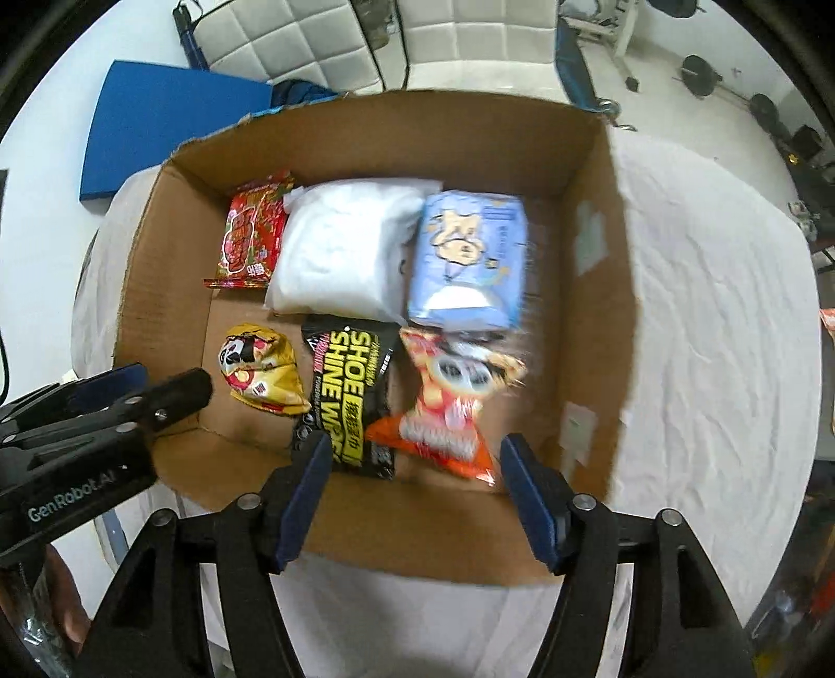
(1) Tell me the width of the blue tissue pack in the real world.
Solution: Approximately 71 mm.
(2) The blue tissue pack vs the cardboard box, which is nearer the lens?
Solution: The cardboard box.
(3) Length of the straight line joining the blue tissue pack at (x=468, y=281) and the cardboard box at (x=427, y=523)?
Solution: Approximately 149 mm.
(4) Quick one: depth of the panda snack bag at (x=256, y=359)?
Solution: Approximately 191 mm.
